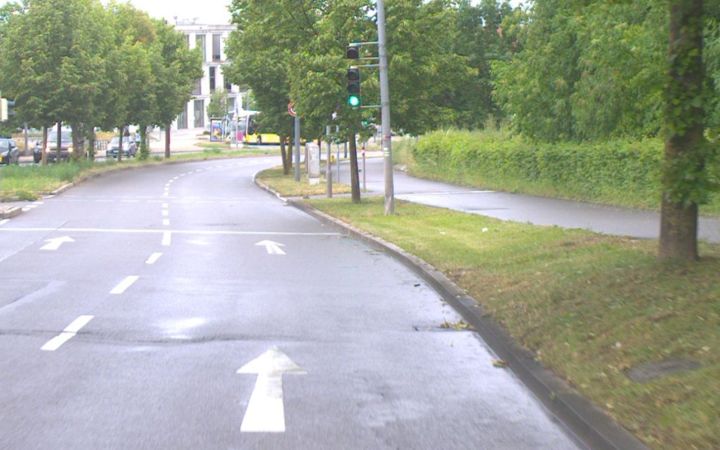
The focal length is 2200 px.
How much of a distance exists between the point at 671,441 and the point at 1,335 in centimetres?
761

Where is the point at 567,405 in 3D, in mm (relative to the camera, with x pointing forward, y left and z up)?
(12785, -1196, -1037)

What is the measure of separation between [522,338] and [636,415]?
4.82 metres

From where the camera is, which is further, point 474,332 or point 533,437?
point 474,332

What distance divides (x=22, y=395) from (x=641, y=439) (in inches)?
166

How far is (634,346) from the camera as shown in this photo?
13.7 meters

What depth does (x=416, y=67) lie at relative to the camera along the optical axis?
5261 centimetres

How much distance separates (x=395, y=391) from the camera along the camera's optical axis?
14036mm

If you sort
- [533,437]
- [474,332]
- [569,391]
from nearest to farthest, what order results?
[533,437], [569,391], [474,332]

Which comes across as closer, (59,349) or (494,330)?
(59,349)

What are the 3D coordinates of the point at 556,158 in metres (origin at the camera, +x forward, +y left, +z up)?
(58.57, -5.21, 1.76)

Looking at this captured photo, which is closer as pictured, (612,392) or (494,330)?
(612,392)

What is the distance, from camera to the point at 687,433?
11.2 m

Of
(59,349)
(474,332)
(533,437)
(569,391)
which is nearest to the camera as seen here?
(533,437)

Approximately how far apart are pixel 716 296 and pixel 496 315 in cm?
383

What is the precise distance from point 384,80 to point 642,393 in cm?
3936

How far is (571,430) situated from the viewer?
40.1 feet

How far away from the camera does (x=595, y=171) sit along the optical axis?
52.7m

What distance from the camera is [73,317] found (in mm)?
18837

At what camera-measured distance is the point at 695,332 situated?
44.7 ft

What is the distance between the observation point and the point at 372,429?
12.1 metres

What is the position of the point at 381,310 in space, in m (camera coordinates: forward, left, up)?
(20.75, -0.20, -0.79)

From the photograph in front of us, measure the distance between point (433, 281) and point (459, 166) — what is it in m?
52.3
